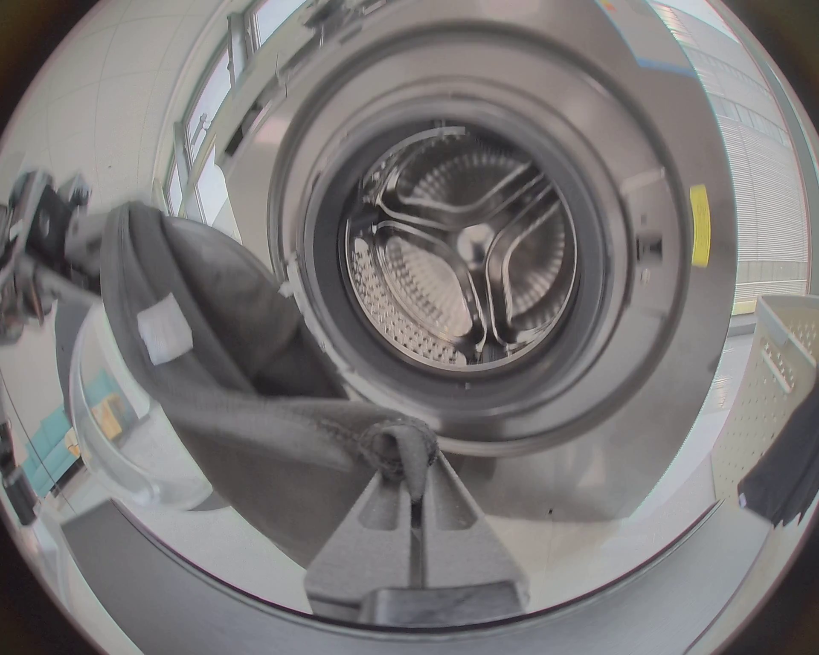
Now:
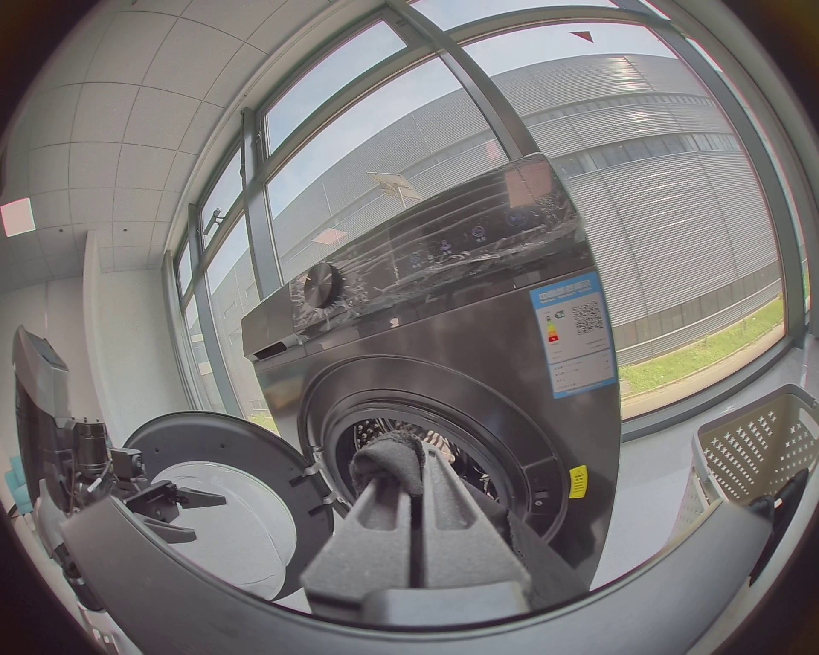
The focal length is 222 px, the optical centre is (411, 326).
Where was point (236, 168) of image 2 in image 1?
[223, 65]
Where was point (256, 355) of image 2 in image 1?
[230, 153]
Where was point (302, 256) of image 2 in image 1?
hidden
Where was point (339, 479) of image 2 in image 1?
[322, 300]
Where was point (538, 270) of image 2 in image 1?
out of view
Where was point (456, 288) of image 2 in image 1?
out of view
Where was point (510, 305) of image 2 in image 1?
out of view
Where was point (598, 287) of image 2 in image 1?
out of view
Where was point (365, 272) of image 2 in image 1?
out of view
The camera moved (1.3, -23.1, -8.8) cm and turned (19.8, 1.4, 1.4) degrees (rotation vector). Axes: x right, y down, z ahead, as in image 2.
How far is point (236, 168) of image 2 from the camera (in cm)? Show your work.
In image 1: (223, 65)
Lens distortion: too large to triangulate
Depth by eye ~ 143.0 cm
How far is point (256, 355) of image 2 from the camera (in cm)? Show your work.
In image 1: (230, 153)
Lens distortion: too large to triangulate
Depth by eye ~ 38.8 cm
